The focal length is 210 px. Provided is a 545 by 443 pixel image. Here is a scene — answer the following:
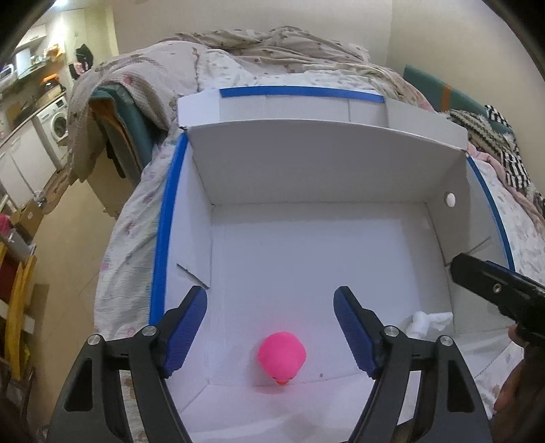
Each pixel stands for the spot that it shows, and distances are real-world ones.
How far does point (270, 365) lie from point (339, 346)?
78 mm

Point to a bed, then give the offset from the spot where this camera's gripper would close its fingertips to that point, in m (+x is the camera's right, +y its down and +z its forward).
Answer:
(129, 232), offset (-0.212, -0.035, 0.136)

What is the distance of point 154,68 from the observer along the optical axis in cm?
32.3

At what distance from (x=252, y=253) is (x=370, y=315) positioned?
168 mm

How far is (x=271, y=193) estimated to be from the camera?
0.24m

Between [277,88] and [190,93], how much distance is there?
31.0 cm

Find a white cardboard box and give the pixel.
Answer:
(307, 259)

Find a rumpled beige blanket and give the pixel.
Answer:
(259,48)

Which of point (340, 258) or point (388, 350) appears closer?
point (388, 350)

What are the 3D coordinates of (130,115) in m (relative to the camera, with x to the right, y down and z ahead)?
(-0.293, -0.247, 0.319)

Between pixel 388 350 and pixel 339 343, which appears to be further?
pixel 339 343

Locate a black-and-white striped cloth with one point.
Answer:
(504, 150)

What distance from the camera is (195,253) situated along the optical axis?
17.8 cm

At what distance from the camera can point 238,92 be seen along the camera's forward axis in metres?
0.33

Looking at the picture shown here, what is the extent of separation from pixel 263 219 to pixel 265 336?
13.6 cm

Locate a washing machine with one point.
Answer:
[56, 124]

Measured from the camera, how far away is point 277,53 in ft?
2.98

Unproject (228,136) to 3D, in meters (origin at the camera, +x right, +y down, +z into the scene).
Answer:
(-0.036, -0.083, 0.166)

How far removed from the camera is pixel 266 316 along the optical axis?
205 mm

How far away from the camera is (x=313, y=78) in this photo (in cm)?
72.6

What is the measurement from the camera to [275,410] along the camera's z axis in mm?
152

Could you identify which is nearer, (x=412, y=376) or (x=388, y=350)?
(x=388, y=350)
